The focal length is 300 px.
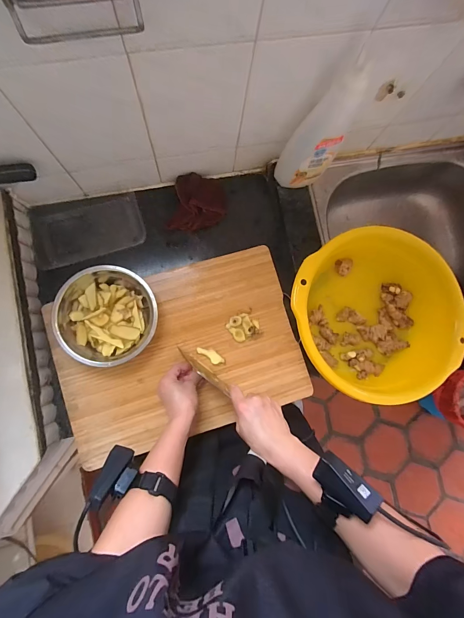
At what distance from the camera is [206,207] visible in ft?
1.984

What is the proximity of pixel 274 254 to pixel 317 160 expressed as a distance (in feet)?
0.604

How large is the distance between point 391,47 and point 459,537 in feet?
5.961

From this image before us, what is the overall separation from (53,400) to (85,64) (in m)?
0.522

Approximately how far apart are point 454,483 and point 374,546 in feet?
4.898

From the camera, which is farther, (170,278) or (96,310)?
(170,278)

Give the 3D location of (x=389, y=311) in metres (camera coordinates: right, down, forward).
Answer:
(0.313, 0.006, 0.596)

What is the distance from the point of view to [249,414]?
43.5cm

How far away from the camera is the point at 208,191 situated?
23.75 inches

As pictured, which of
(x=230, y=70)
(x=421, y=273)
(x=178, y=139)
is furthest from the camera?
(x=421, y=273)

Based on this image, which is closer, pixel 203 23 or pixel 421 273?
pixel 203 23

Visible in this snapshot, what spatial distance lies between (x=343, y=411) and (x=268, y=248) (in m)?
1.049

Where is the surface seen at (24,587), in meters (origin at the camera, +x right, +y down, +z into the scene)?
(-0.158, 0.212, 0.228)

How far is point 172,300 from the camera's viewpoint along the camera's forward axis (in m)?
0.582

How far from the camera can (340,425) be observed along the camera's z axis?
1355mm

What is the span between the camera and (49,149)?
467 millimetres

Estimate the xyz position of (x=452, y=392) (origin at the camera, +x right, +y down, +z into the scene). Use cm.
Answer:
(88.1, 33.3, 120.1)

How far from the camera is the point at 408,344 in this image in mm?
589

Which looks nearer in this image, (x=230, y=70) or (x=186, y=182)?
(x=230, y=70)

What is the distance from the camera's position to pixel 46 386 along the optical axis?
1.746 ft

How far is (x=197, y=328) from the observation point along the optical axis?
1.888 feet

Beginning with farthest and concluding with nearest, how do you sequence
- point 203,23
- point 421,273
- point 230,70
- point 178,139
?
1. point 421,273
2. point 178,139
3. point 230,70
4. point 203,23

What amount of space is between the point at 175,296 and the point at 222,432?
271 millimetres
